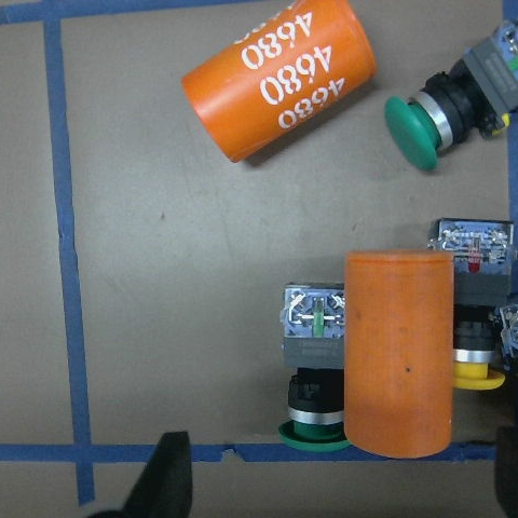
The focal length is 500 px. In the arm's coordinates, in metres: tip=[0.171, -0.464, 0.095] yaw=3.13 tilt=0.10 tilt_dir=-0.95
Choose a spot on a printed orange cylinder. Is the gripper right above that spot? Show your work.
Printed orange cylinder: pixel (304, 58)
Going straight down, the gripper lands at: (337, 377)
Gap right in the image: about -0.012 m
Gap up in the image: about 0.142 m
Image right, in the arm's axes = (cos(yaw), sin(yaw)) = (cos(3.13), sin(3.13)) = (-1.000, 0.012)
Image up, in the arm's axes = (-sin(yaw), cos(yaw)) = (-0.012, -1.000)
Move = gap right * image right + gap up * image up = -0.012 * (-1.000, 0.012) + 0.142 * (-0.012, -1.000) = (0.010, -0.142) m
Goal = tip + move = (0.171, -0.464) + (0.010, -0.142) = (0.181, -0.606) m
Length of the move = sqrt(0.010^2 + (-0.142)^2) = 0.142 m
Lined up (within 0.02 m)? 0.142 >= 0.02, so no
